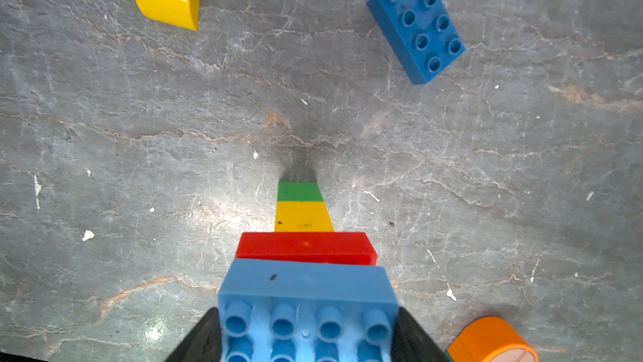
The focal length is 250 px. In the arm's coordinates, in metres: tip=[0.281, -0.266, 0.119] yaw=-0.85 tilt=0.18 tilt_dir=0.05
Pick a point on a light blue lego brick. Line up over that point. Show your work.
Light blue lego brick: at (305, 281)
Where the gripper would land: (306, 316)
Gap right in the image ~ 0.000 m
Gap up in the image ~ 0.015 m
Image right, in the arm's axes = (cos(yaw), sin(yaw)) = (cos(-0.85), sin(-0.85)) = (0.660, -0.751)
Image up, in the arm's axes = (-sin(yaw), cos(yaw)) = (0.751, 0.660)
Move = gap right * image right + gap up * image up = 0.000 * (0.660, -0.751) + 0.015 * (0.751, 0.660) = (0.011, 0.010) m
Goal = tip + move = (0.281, -0.266) + (0.011, 0.010) = (0.292, -0.256) m
Length of the move = sqrt(0.011**2 + 0.010**2) = 0.015 m
Lined up to begin with (within 0.02 m)? 0.015 < 0.02, so yes
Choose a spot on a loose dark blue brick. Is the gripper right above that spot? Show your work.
Loose dark blue brick: at (415, 20)
Where the gripper would land: (306, 316)
Gap right in the image ~ 0.080 m
Gap up in the image ~ 0.116 m
Image right, in the arm's axes = (cos(yaw), sin(yaw)) = (cos(-0.85), sin(-0.85)) = (0.660, -0.751)
Image up, in the arm's axes = (-sin(yaw), cos(yaw)) = (0.751, 0.660)
Move = gap right * image right + gap up * image up = 0.080 * (0.660, -0.751) + 0.116 * (0.751, 0.660) = (0.140, 0.016) m
Goal = tip + move = (0.281, -0.266) + (0.140, 0.016) = (0.421, -0.250) m
Length of the move = sqrt(0.140**2 + 0.016**2) = 0.141 m
Lined up (within 0.02 m)? 0.141 >= 0.02, so no
